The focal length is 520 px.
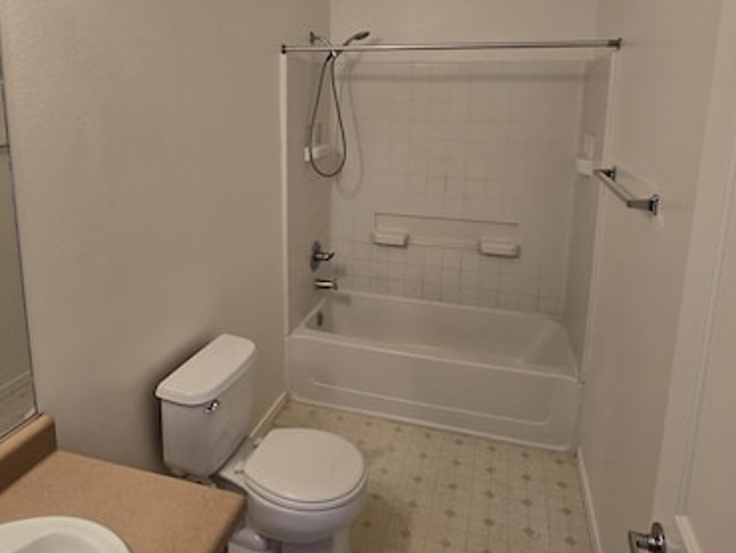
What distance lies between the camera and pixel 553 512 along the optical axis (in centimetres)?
222

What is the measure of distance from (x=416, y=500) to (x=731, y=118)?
191 cm

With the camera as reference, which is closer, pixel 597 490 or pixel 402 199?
pixel 597 490

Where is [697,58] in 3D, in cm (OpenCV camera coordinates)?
(72, -49, 110)

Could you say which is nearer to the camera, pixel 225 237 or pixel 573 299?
pixel 225 237

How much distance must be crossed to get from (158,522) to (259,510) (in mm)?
716

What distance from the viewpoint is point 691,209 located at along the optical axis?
3.62 feet

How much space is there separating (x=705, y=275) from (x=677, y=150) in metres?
0.59

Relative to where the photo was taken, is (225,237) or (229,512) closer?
(229,512)

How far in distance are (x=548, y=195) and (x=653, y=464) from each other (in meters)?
1.76

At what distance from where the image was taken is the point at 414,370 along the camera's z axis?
2612 mm

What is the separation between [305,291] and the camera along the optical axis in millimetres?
2864

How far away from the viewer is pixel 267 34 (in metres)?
2.05

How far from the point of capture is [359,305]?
3.21 meters

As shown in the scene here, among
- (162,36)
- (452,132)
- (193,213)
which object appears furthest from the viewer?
(452,132)

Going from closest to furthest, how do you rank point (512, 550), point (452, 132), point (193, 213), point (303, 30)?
1. point (193, 213)
2. point (512, 550)
3. point (303, 30)
4. point (452, 132)

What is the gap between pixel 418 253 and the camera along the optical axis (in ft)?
10.2

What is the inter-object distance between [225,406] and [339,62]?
2.02m

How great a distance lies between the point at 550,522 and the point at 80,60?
7.36 ft

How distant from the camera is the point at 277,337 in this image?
103 inches

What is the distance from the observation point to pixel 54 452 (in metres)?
1.24

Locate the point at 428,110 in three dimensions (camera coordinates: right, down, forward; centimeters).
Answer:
(34, -96, 283)

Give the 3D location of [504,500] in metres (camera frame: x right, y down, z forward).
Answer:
(0.54, 0.87, 2.27)
